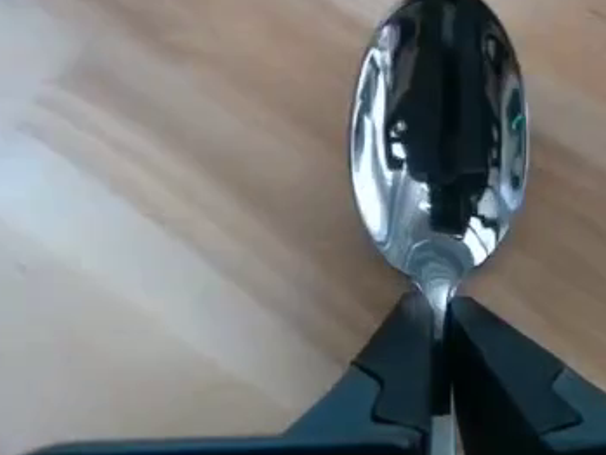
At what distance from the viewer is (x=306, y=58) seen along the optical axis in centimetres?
12.1

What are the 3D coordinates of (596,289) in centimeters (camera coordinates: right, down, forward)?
(5.8, 1.2, 10.4)

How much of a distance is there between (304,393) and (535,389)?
5.4cm

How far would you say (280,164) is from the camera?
0.118 meters

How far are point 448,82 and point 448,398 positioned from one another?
5.4 centimetres

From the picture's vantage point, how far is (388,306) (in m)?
0.110

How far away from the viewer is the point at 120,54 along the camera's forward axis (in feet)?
0.418

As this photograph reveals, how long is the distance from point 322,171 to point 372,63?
0.084 ft

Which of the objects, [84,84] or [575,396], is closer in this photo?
[575,396]

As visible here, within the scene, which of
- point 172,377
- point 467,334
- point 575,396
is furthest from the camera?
point 172,377

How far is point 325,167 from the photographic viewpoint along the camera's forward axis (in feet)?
0.383

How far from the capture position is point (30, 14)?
13.2 centimetres

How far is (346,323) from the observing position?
0.111 meters

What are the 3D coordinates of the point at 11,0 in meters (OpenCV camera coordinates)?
(-0.062, -0.049, 0.133)

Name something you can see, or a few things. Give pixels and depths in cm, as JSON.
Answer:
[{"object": "shiny spoon", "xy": [441, 129], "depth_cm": 9.6}]

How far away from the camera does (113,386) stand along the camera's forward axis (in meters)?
0.115

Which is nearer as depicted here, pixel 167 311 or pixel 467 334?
pixel 467 334
